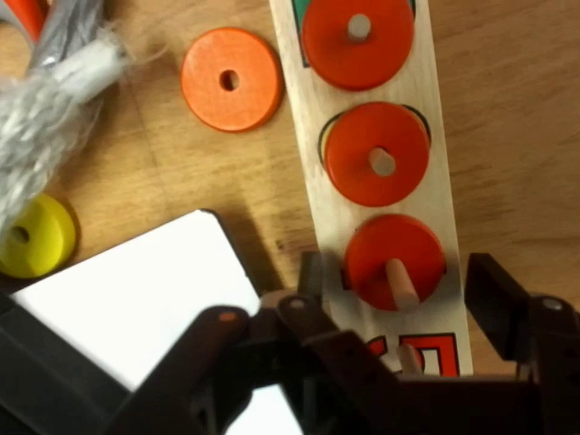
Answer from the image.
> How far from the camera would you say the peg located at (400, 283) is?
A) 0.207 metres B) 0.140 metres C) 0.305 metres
B
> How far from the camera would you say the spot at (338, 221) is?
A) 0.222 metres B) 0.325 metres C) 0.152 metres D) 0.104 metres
C
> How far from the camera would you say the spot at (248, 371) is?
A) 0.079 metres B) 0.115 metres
B
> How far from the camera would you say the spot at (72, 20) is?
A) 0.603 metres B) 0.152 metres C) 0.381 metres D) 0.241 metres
B
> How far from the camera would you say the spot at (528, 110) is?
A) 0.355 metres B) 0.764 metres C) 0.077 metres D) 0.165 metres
D
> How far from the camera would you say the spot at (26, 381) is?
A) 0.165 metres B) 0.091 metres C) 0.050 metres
A
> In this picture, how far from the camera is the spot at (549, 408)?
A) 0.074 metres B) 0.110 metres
A
